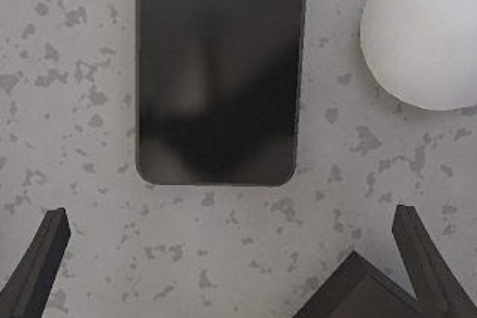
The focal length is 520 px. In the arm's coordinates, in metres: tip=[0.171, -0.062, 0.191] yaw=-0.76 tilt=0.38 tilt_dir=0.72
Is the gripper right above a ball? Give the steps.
Ball: at (447, 27)
Where the gripper would land: (223, 138)
Error right in the image ≈ 0.078 m
Error up in the image ≈ 0.051 m
Image right, in the arm's axes = (cos(yaw), sin(yaw)) = (cos(-0.76), sin(-0.76)) = (0.725, -0.689)
Image up, in the arm's axes = (-sin(yaw), cos(yaw)) = (0.689, 0.725)
Move = error right · image right + error up · image up = 0.078 · (0.725, -0.689) + 0.051 · (0.689, 0.725) = (0.092, -0.017) m
Goal = tip + move = (0.171, -0.062) + (0.092, -0.017) = (0.263, -0.079) m
Distance to move = √(0.092² + (-0.017)²) = 0.094 m
Lined up (within 0.02 m)? 0.094 ≥ 0.02, so no
